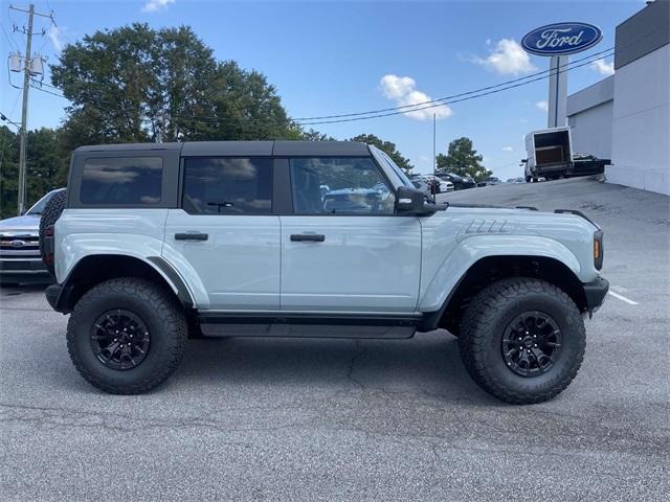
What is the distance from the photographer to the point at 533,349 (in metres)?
4.31

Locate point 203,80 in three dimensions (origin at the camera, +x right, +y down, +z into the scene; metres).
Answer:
(-9.08, -11.84, 38.78)

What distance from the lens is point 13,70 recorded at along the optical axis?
31.0 meters

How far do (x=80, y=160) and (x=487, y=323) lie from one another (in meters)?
3.53

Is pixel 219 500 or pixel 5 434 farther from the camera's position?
pixel 5 434

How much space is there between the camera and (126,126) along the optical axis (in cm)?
3647

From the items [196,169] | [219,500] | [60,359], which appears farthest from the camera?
[60,359]

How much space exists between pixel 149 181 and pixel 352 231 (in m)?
1.73

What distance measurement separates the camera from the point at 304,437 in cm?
378

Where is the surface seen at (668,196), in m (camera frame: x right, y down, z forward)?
(11.96, -1.97, 20.12)

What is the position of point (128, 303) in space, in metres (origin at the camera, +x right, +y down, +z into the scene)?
(-1.63, 0.42, 4.43)

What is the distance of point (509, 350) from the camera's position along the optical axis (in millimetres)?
4277

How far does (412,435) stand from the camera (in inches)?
149

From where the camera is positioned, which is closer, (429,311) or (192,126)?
(429,311)

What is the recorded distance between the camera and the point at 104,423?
13.2ft

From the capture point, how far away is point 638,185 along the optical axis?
74.4 ft

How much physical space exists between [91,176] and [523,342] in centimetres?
371

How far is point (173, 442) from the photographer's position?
3711mm

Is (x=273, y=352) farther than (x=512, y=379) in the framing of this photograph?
Yes

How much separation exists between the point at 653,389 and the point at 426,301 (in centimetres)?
206

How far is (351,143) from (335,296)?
127 centimetres

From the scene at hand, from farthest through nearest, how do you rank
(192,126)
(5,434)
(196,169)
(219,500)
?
(192,126), (196,169), (5,434), (219,500)

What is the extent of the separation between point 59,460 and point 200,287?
1.55 meters
